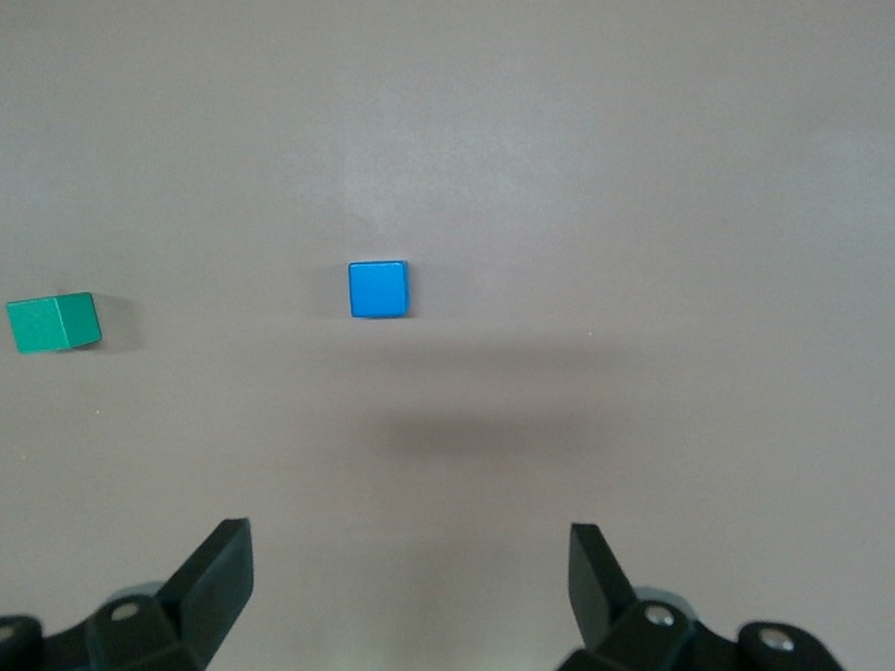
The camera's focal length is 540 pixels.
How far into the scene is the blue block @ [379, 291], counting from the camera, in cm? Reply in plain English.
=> That's 49.6 centimeters.
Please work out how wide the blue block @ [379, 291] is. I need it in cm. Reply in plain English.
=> The blue block @ [379, 291]: about 5.7 centimeters.
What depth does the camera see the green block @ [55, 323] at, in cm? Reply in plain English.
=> Looks like 50.3 centimeters.
